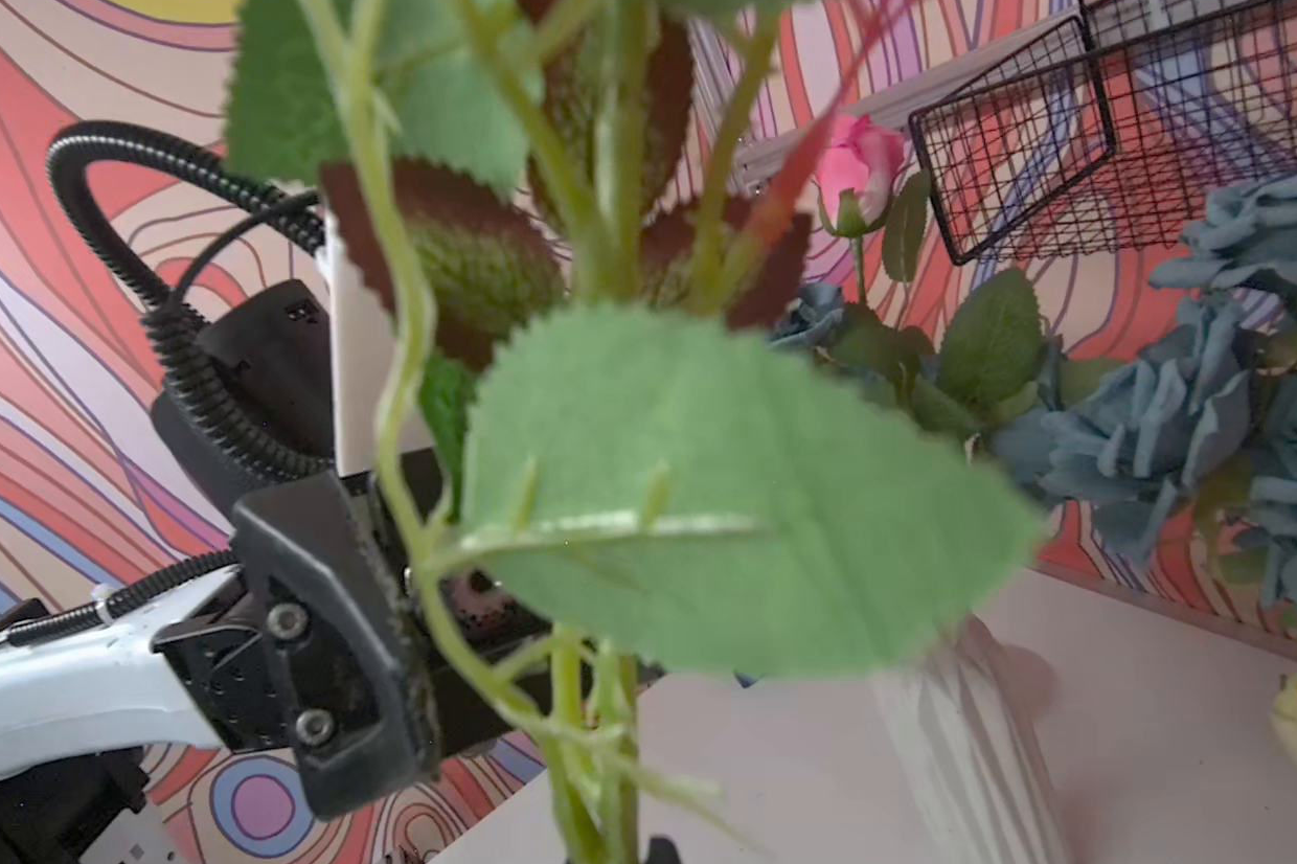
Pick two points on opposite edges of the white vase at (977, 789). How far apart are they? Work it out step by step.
Real size ≈ 7.9 cm
Edge pixels: (919, 812), (1043, 764)
Size in pixels = √((1043 - 919)² + (812 - 764)²) = 133 px
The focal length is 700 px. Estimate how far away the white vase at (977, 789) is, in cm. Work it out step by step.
Depth = focal length · real size / size in pixels = 700 · 7.9 / 133 = 41.6 cm
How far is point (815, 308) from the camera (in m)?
0.345
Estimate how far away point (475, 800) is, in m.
0.842
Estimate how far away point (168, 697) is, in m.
0.304
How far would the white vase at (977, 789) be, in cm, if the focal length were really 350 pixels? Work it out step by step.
Depth = focal length · real size / size in pixels = 350 · 7.9 / 133 = 20.8 cm
